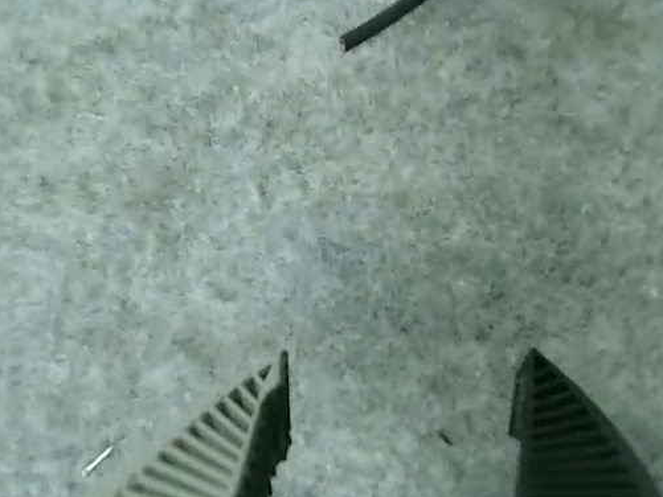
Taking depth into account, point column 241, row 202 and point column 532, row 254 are 0.083 metres apart.
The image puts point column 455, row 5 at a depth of 0.164 metres.
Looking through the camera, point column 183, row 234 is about 0.172 metres away.
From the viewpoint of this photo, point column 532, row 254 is 0.163 metres away.
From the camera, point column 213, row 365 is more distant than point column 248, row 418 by 0.067 metres.
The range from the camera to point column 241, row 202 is 0.171 metres.
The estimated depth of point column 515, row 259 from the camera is 0.164 metres.
